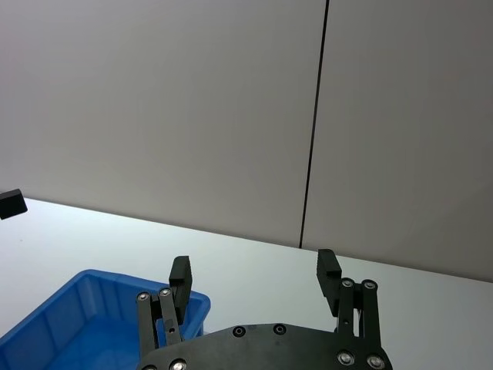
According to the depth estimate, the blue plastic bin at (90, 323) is 38.8 centimeters from the camera.
